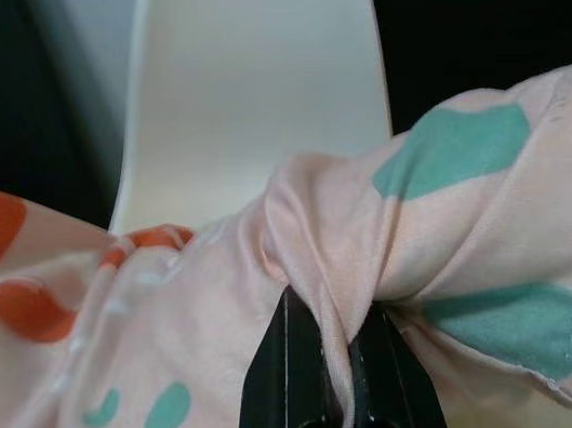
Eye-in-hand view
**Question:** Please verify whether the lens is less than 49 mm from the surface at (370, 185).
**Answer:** No

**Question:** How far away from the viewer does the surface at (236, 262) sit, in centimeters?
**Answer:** 12.3 cm

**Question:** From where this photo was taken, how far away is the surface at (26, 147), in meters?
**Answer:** 0.857 m

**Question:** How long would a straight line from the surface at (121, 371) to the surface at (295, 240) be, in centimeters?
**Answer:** 7.2 cm

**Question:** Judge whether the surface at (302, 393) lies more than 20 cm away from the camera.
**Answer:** No

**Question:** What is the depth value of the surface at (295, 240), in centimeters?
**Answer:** 9.9 cm

